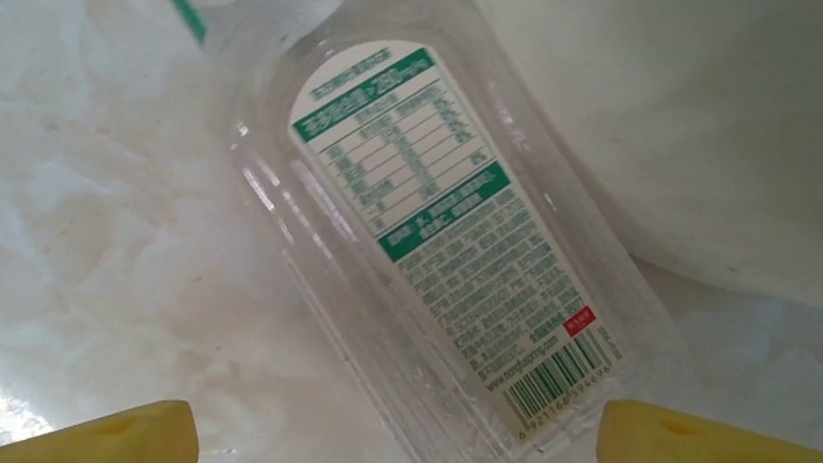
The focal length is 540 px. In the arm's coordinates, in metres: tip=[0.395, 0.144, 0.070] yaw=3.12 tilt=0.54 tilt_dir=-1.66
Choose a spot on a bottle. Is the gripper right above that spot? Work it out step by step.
Bottle: pixel (421, 232)
Where the gripper would land: (399, 427)
Error right in the image: about 0.004 m
Error up in the image: about 0.034 m
Image right, in the arm's axes = (cos(yaw), sin(yaw)) = (cos(3.12), sin(3.12)) = (-1.000, 0.022)
Image up, in the arm's axes = (-sin(yaw), cos(yaw)) = (-0.022, -1.000)
Move = error right * image right + error up * image up = 0.004 * (-1.000, 0.022) + 0.034 * (-0.022, -1.000) = (-0.005, -0.034) m
New position = tip + move = (0.395, 0.144) + (-0.005, -0.034) = (0.390, 0.110) m
Distance to move = sqrt((-0.005)^2 + (-0.034)^2) = 0.034 m
Lined up (within 0.02 m)? 0.034 >= 0.02, so no
